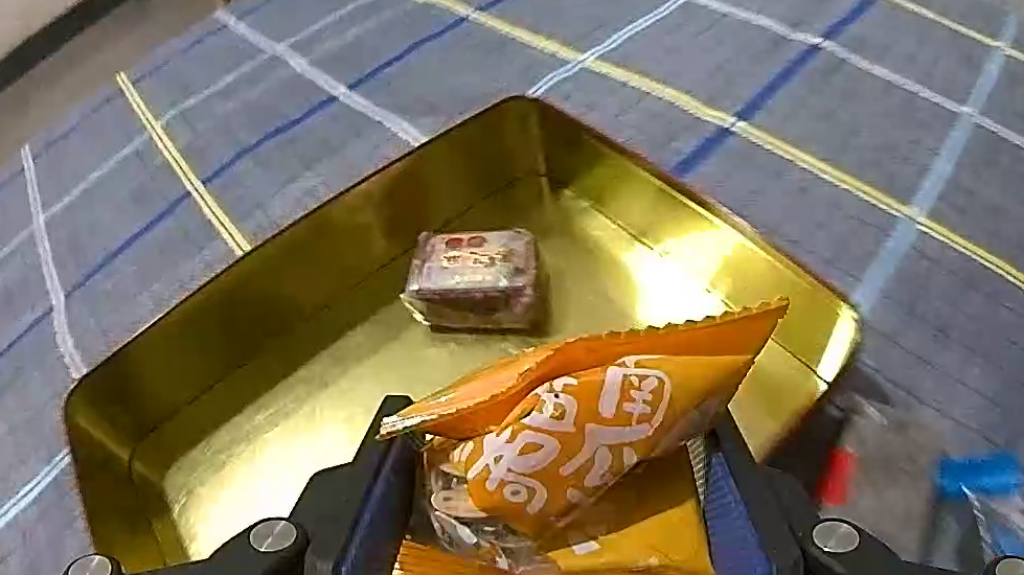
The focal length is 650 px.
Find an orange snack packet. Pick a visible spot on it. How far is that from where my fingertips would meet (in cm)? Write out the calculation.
Where the fingertips would meet: at (556, 422), depth ≈ 12.9 cm
Orange snack packet: at (550, 424), depth ≈ 9.7 cm
Ahead = object depth - fingertip depth = 9.7 - 12.9 = -3.2 cm
Right of the fingertips ≈ -0.1 cm
Down from the fingertips ≈ -0.9 cm
Distance = sqrt(ahead^2 + right^2 + down^2) = sqrt((-3.2)^2 + (-0.1)^2 + (-0.9)^2) = 3.3 cm
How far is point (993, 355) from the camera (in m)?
0.214
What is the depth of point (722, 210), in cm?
21.5
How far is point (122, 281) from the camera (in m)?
0.291
